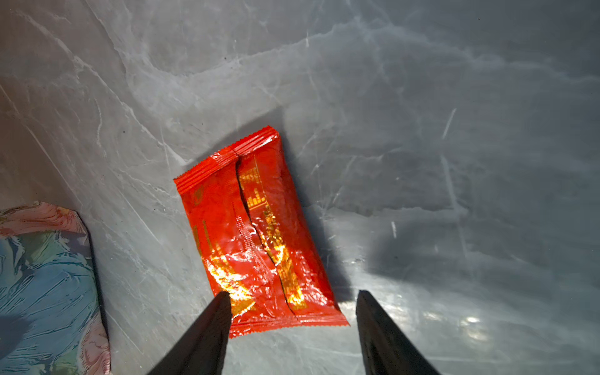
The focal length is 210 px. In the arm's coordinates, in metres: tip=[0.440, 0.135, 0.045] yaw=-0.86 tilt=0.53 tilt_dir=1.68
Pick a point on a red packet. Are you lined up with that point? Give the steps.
Red packet: at (261, 261)
Where the gripper would land: (302, 283)
Offset right in the image ~ -0.023 m
Offset up in the image ~ 0.007 m
Image right, in the arm's axes = (cos(yaw), sin(yaw)) = (cos(-0.86), sin(-0.86)) = (0.652, -0.758)
Image up, in the arm's axes = (-sin(yaw), cos(yaw)) = (0.758, 0.652)
Move = offset right * image right + offset up * image up = -0.023 * (0.652, -0.758) + 0.007 * (0.758, 0.652) = (-0.010, 0.022) m
Target = tip + move = (0.440, 0.135) + (-0.010, 0.022) = (0.430, 0.157) m
Length of the move = sqrt((-0.010)**2 + 0.022**2) = 0.024 m
Lined up (within 0.02 m)? 0.024 >= 0.02, so no
